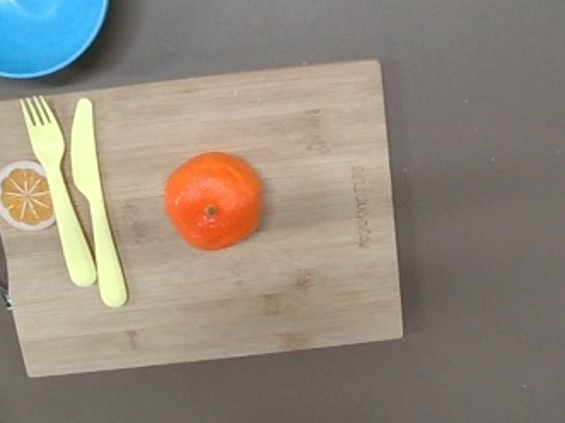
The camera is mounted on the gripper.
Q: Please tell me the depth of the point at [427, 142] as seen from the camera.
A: 21.4 in
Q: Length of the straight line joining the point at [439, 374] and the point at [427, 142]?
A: 8.2 in
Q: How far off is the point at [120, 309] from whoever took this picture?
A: 22.4 in
